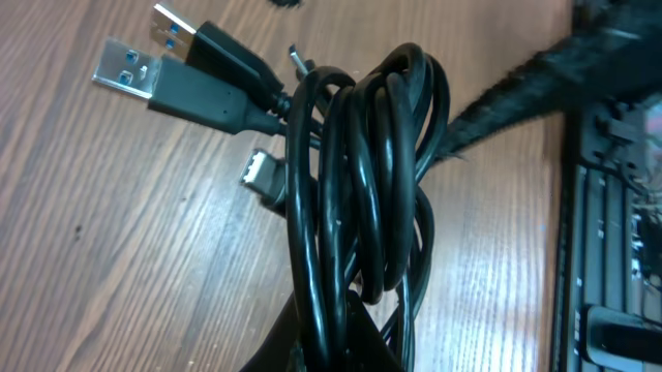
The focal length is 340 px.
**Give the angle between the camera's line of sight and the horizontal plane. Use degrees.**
73

